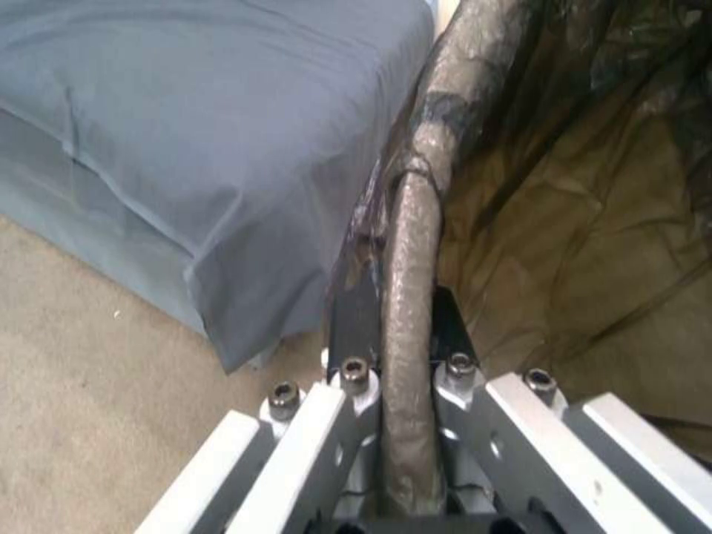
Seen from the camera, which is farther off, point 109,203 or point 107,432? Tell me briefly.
The more distant is point 107,432.
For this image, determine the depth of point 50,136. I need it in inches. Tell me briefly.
Approximately 16.7 inches.
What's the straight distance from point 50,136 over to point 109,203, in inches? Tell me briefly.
Somewhere around 4.0 inches.
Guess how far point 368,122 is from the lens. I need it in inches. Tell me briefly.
21.1 inches from the camera.
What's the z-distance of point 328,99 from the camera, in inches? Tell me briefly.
Point 328,99 sits about 19.4 inches away.
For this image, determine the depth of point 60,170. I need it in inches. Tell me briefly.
17.5 inches from the camera.
